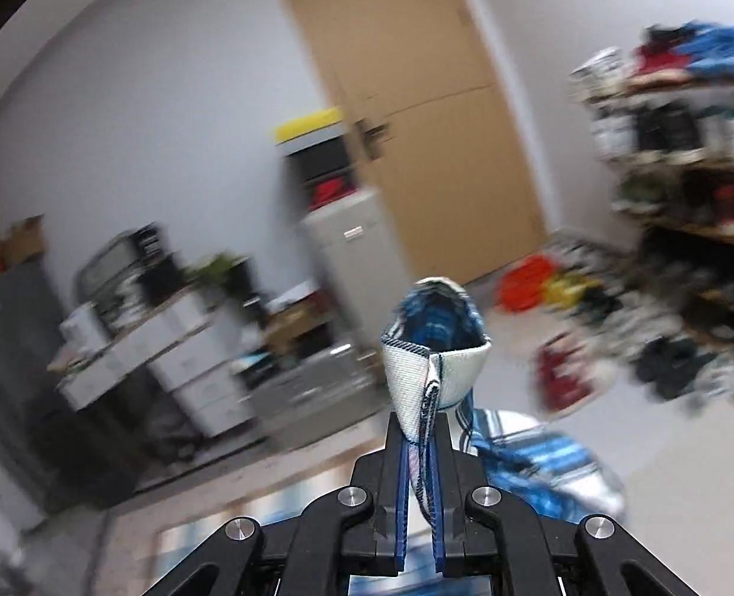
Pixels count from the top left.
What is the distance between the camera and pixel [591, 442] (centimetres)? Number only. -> 78.7
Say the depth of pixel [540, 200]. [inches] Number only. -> 70.0
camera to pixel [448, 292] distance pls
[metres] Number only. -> 0.140
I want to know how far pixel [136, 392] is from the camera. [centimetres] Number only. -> 166.5
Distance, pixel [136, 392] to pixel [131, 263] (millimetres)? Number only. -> 692
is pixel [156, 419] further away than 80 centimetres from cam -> yes
